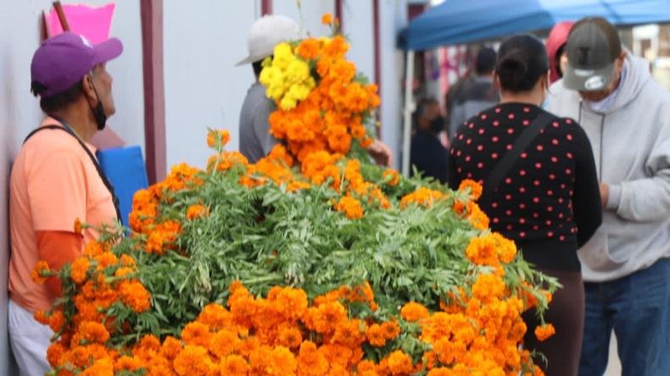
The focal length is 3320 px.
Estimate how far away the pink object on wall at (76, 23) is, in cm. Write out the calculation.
Endpoints: (43, 22), (113, 22)
True span ~ 25.9 cm
Span in the image = 113 - 43 = 70 px
Depth = focal length * true span / span in the image = 3320 * 25.9 / 70 = 1228.4 cm
